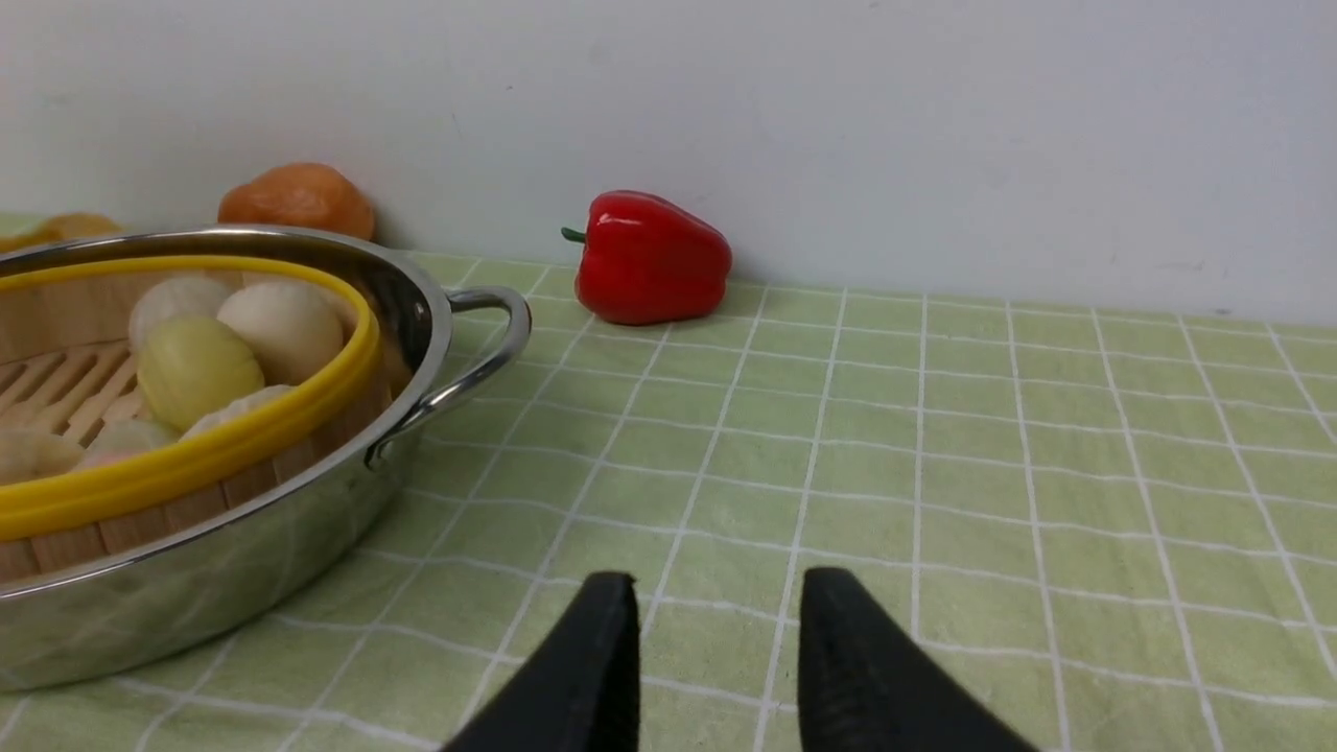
Is the pepper at <656, 257> more than 6.6 in wide, edge to edge?
1) Yes 2) No
Answer: 2) No
Give me the depth of the pot at <99, 617>.
1) 11.8 in 2) 5.7 in 3) 50.5 in 4) 24.4 in
Answer: 1) 11.8 in
